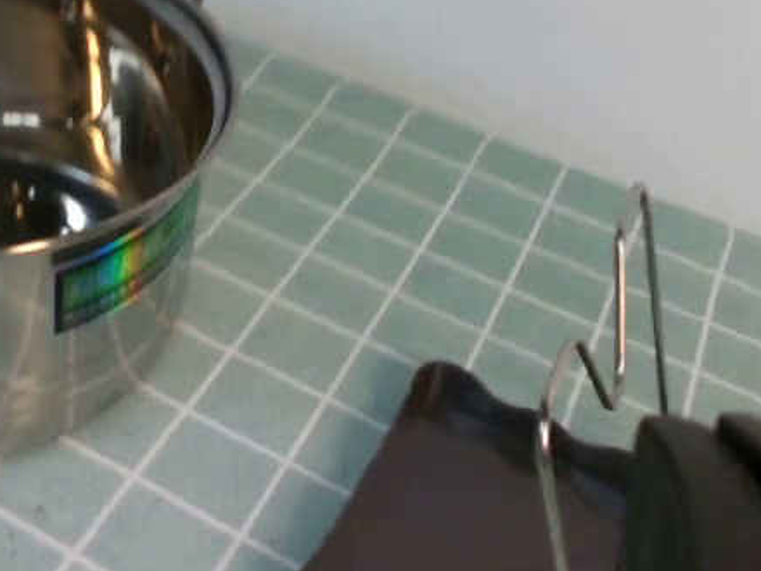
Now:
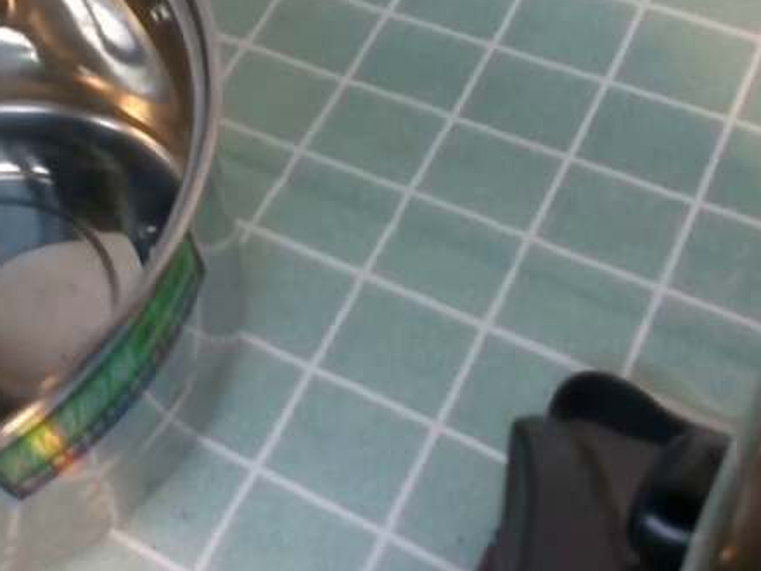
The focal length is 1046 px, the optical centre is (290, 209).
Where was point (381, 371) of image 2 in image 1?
[284, 359]
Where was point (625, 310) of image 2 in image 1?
[461, 342]
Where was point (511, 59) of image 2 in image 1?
[378, 186]
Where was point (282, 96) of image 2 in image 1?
[209, 181]
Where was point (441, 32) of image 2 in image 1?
[329, 162]
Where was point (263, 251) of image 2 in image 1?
[194, 274]
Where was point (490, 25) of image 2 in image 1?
[364, 163]
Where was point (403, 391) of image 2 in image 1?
[301, 373]
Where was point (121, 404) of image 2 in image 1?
[139, 277]
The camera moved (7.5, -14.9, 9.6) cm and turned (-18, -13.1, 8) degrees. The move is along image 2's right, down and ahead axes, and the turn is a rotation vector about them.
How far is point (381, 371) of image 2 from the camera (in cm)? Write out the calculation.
In image 1: (284, 359)
Lens distortion: small
With the camera's turn undone = (284, 359) rotated by (18, 13.1, -8) degrees = (527, 9)
Parallax in y = 9 - 371 = -362 px
Pixels from centre = 9 - 209 = -200 px
Depth = (focal length · move down - pixels from centre · move ahead) / parallax = (1046 · (-14.9) - (-200) · 9.6) / (-362) = (-15585.4 - (-1920)) / (-362) = -13665.4 / (-362) = 37.7 cm
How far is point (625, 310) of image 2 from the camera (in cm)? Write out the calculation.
In image 1: (461, 342)
Lens distortion: small
With the camera's turn undone = (461, 342) rotated by (18, 13.1, -8) degrees = (721, -38)
Parallax in y = -38 - 310 = -348 px
Pixels from centre = -38 - 209 = -247 px
Depth = (focal length · move down - pixels from centre · move ahead) / parallax = (1046 · (-14.9) - (-247) · 9.6) / (-348) = (-15585.4 - (-2371.2)) / (-348) = -13214.2 / (-348) = 38.0 cm
